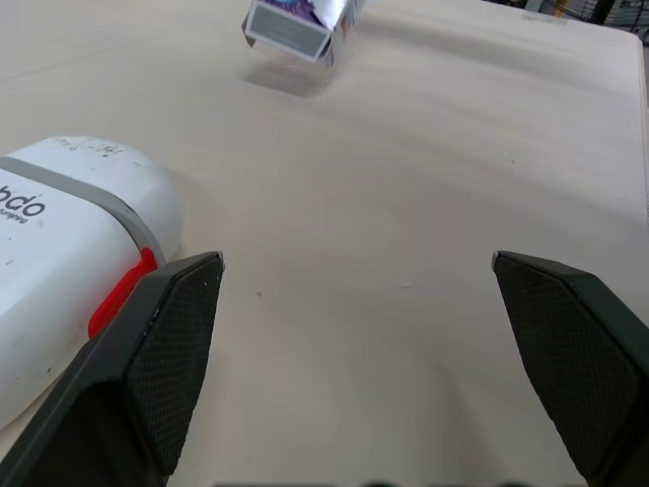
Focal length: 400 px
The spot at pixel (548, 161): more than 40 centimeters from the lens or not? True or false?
False.
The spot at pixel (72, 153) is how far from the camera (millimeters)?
Around 138 millimeters.
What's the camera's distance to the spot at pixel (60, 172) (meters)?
0.129 meters, roughly.
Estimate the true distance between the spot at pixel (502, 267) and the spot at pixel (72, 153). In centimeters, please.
Looks like 14.3 centimeters.
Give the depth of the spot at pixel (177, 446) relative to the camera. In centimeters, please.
The camera is 7.2 centimeters from the spot at pixel (177, 446).
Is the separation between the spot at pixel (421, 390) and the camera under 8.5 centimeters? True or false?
False.
